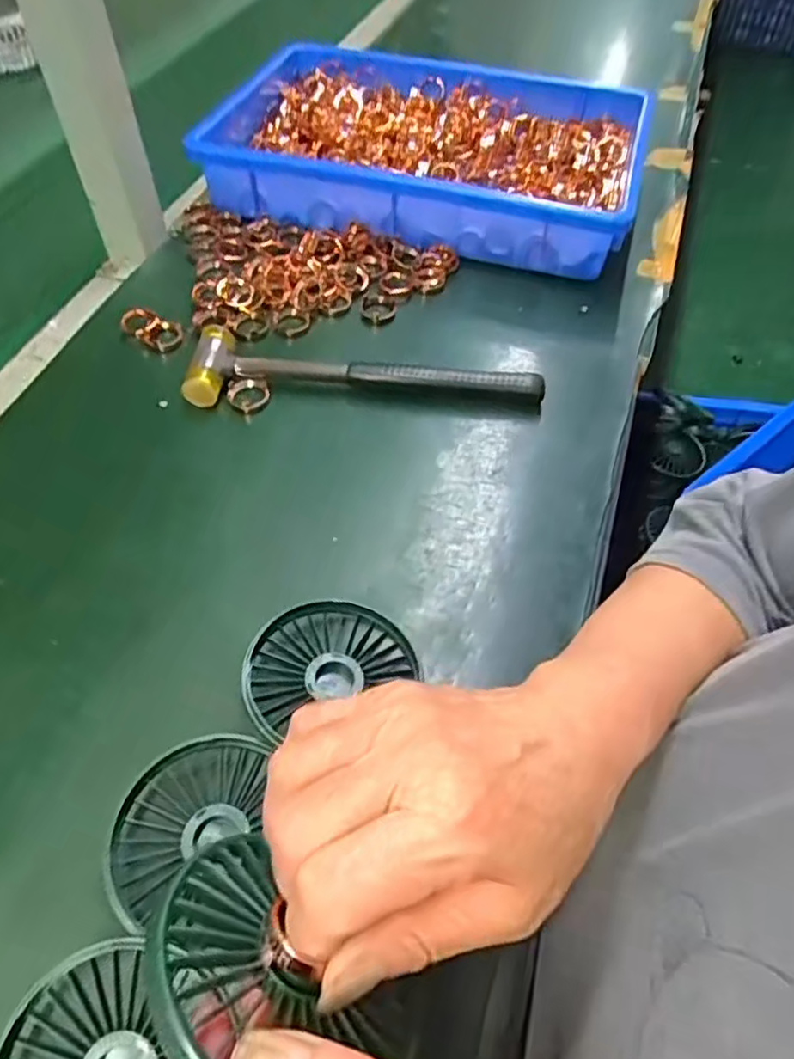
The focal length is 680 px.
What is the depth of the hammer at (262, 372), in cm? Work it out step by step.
Opposite edges: (183, 377), (542, 377)
True size parallel to the image plane ~ 24.9 cm
Size in pixels = 542 - 183 = 359 px
Depth = focal length * true size / size in pixels = 680 * 24.9 / 359 = 47.2 cm
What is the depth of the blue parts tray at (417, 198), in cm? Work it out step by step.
Opposite edges: (186, 136), (638, 204)
True size parallel to the image plane ~ 41.5 cm
Size in pixels = sqrt((638 - 186)**2 + (204 - 136)**2) = 457 px
Depth = focal length * true size / size in pixels = 680 * 41.5 / 457 = 61.8 cm
